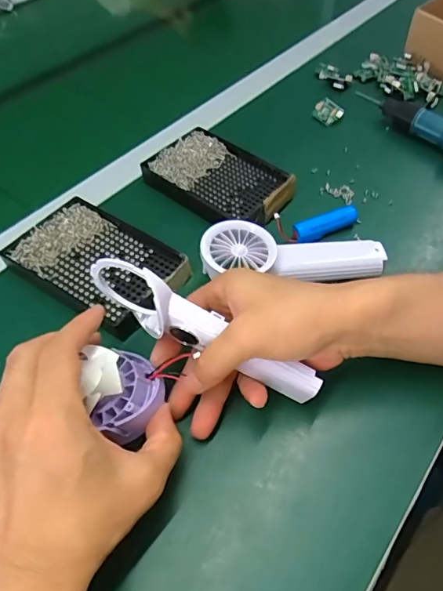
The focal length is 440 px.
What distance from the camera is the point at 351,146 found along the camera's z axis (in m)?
0.51

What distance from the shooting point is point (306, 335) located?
269 mm

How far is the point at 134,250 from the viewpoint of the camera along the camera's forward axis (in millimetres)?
428

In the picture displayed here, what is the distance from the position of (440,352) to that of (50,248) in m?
0.34

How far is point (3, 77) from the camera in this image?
842mm

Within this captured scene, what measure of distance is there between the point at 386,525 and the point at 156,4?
1727mm

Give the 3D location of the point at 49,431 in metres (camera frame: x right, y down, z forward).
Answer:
(-0.085, 0.071, 0.246)

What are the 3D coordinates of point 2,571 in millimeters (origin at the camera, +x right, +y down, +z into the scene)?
(-102, 134, 233)

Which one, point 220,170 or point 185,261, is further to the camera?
point 220,170

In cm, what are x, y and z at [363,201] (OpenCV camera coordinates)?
(15.7, -10.1, 45.9)

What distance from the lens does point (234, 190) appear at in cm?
46.3

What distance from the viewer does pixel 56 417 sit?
250mm

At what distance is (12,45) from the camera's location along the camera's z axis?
31.43 inches

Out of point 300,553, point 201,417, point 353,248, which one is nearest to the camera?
point 300,553

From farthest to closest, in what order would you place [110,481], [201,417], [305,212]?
[305,212] > [201,417] > [110,481]

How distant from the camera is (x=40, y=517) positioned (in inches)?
9.38

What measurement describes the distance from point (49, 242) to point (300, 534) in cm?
32.4

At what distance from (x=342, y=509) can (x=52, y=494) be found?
18.0 centimetres

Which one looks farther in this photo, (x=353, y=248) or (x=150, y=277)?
(x=353, y=248)

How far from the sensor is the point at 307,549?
0.914 ft

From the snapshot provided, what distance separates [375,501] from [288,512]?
6.2 cm

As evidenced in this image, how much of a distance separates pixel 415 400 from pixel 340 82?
0.46 metres

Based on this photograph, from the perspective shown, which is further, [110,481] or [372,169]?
[372,169]
